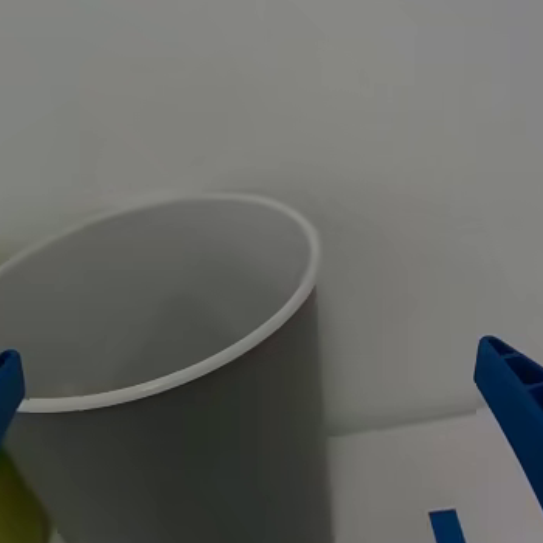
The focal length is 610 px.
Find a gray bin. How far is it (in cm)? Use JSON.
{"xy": [169, 418], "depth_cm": 25.8}
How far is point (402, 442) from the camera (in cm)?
48.7
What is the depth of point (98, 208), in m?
0.441
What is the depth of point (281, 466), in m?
0.311
